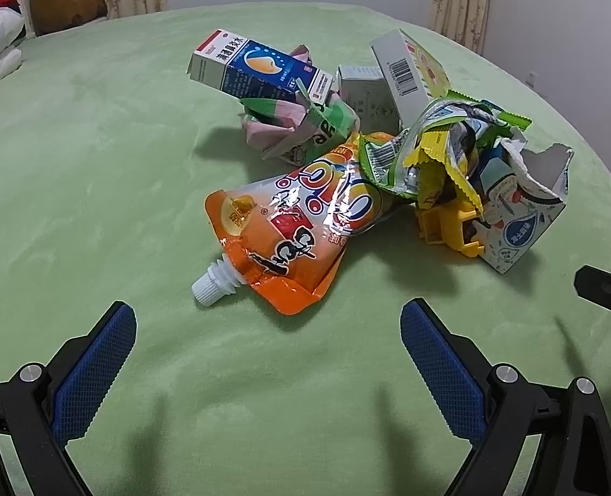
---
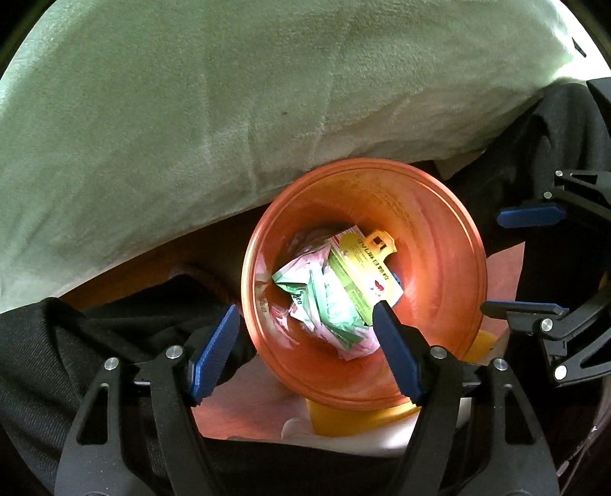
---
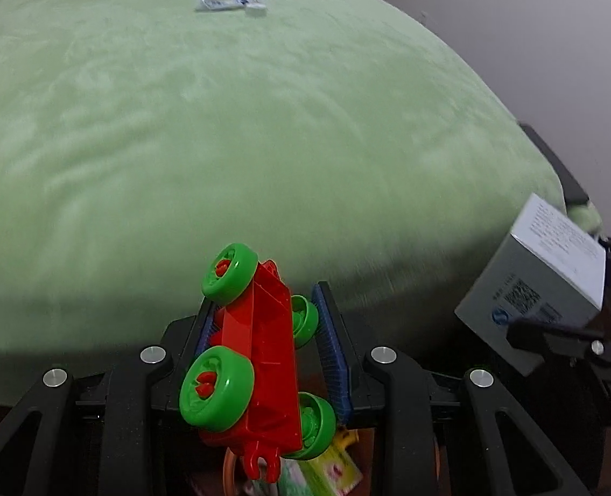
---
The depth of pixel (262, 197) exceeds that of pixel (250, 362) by 8 centimeters.
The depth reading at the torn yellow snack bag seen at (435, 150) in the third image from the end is 14 centimeters.
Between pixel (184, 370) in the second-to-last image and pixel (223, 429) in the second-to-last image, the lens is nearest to pixel (184, 370) in the second-to-last image.
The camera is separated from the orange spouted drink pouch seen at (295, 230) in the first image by 17 centimeters.
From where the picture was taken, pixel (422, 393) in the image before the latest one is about 6 centimeters away.
